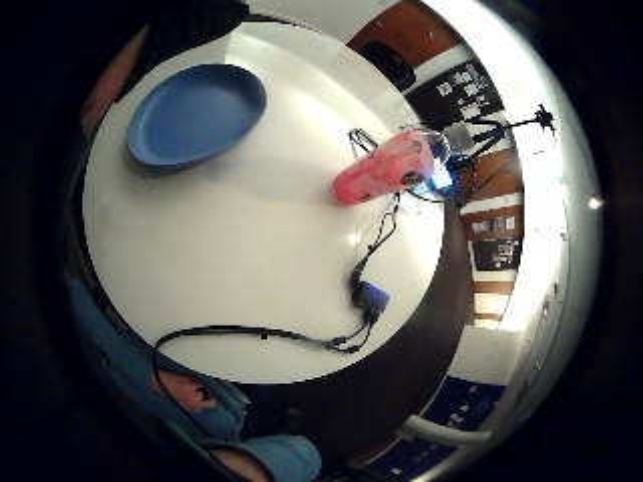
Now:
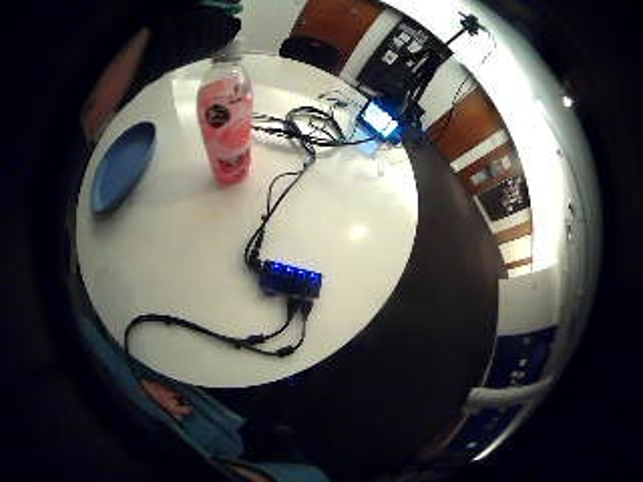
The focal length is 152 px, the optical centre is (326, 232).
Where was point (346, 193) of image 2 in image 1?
[408, 235]
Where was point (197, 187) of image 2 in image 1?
[311, 192]
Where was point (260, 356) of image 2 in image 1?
[337, 353]
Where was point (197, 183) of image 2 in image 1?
[311, 187]
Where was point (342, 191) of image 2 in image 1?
[406, 232]
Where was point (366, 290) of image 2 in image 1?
[401, 309]
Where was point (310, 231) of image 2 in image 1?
[385, 261]
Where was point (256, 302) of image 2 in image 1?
[345, 311]
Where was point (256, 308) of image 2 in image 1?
[344, 315]
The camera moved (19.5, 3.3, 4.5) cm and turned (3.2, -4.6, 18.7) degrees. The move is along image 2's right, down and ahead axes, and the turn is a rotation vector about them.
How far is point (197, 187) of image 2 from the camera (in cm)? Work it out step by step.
In image 1: (311, 192)
Lens distortion: too large to triangulate
Depth ≈ 20.0 cm
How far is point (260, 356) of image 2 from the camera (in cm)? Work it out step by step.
In image 1: (337, 353)
Lens distortion: too large to triangulate
Depth ≈ 16.2 cm
